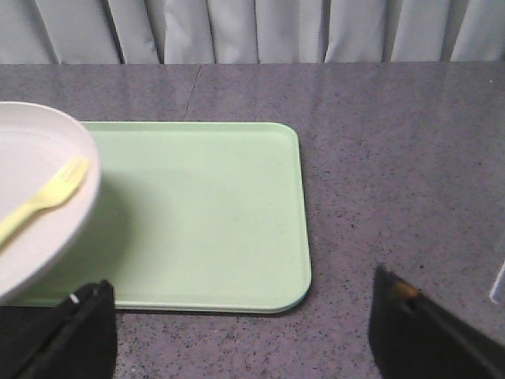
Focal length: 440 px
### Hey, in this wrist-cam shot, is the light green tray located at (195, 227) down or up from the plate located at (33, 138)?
down

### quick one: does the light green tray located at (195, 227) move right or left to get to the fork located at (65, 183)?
left

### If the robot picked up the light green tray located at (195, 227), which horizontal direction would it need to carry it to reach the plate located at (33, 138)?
left

